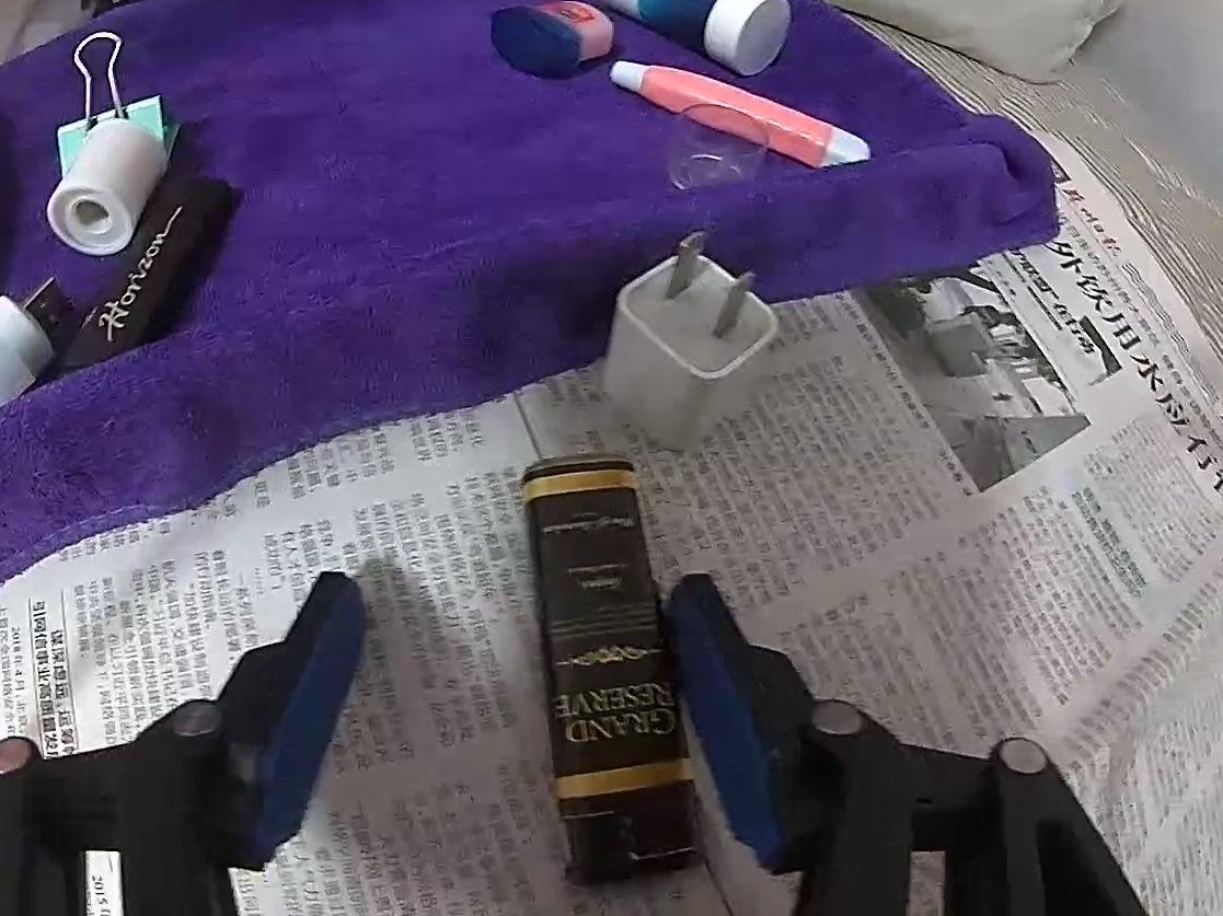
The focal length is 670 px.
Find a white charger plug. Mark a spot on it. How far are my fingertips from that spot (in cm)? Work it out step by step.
Where the fingertips would meet: at (513, 591), depth ≈ 13.1 cm
White charger plug: at (691, 335), depth ≈ 12.5 cm
Ahead = object depth − fingertip depth = 12.5 − 13.1 = -0.6 cm
Right of the fingertips ≈ 3.4 cm
Down from the fingertips ≈ -5.0 cm
Straight-line distance = √(ahead² + right² + down²) = √((-0.6)² + 3.4² + (-5.0)²) = 6.1 cm
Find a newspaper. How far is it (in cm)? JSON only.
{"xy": [1002, 503], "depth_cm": 13.3}
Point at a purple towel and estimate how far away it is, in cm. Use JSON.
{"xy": [357, 296], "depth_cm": 11.6}
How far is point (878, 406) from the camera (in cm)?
14.9
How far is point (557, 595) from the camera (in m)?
0.11
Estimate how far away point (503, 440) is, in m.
0.14
